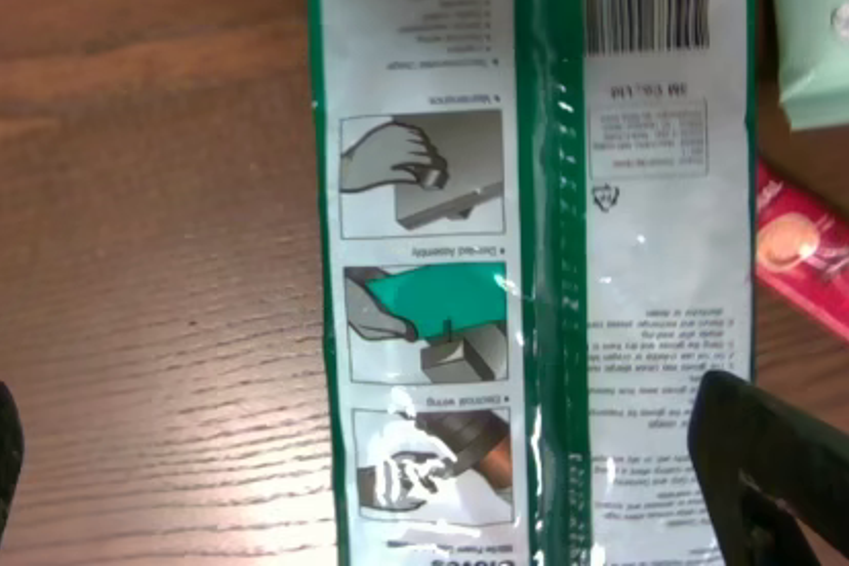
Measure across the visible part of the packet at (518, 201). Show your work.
True size ~ 13.2 cm
Opposite edges: (320, 204), (750, 199)
Apparent size = sqrt((750 - 320)**2 + (204 - 199)**2) = 430 px
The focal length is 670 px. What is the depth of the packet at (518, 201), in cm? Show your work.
Depth = focal length * true size / apparent size = 670 * 13.2 / 430 = 20.6 cm
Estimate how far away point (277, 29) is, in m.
0.225
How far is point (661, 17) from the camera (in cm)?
19.8
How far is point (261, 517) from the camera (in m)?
0.237
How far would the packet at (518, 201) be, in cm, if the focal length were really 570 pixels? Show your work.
Depth = focal length * true size / apparent size = 570 * 13.2 / 430 = 17.5 cm
